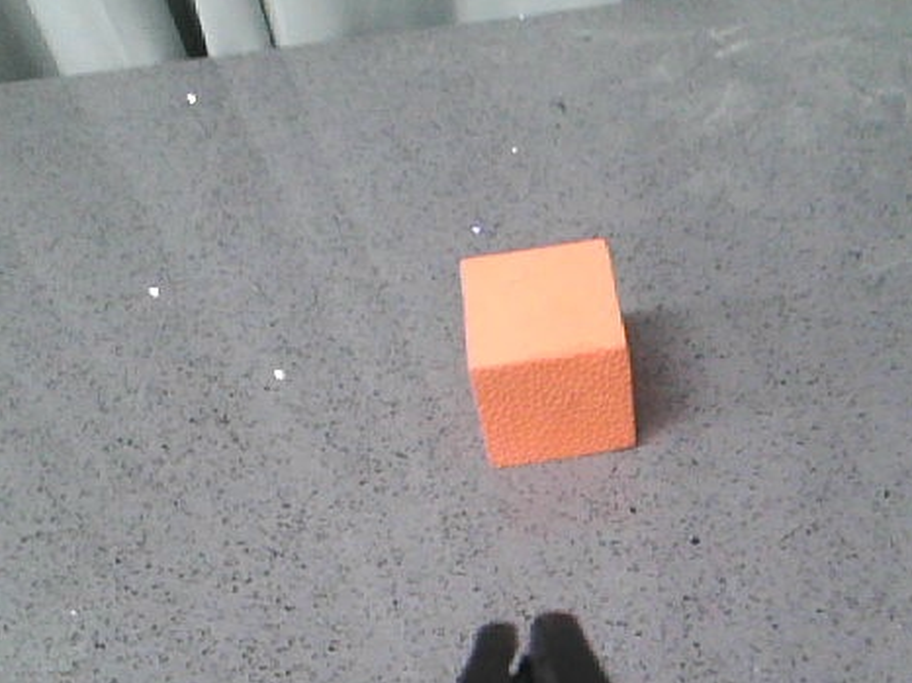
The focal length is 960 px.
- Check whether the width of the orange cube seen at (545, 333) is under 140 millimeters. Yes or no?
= yes
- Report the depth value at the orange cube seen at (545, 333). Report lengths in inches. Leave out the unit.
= 13.8
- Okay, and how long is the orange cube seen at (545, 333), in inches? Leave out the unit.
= 3.3
